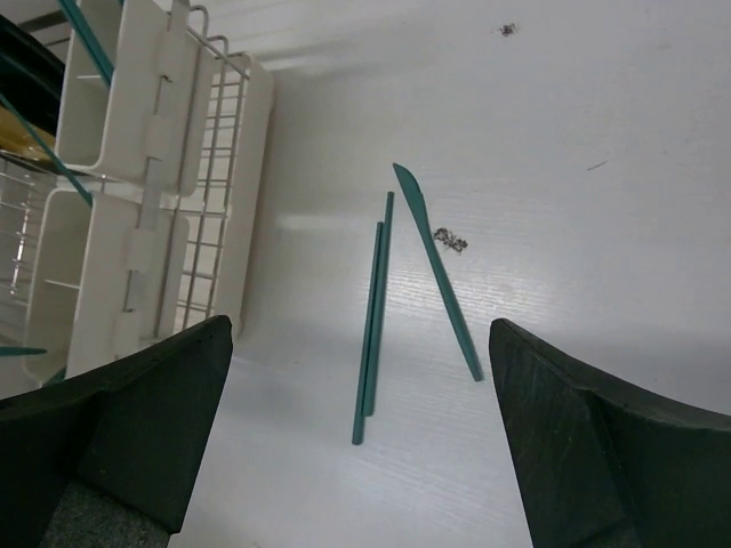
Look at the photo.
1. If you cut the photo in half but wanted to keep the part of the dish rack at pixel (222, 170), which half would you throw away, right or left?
Right.
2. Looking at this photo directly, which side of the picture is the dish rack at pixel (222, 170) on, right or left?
Left.
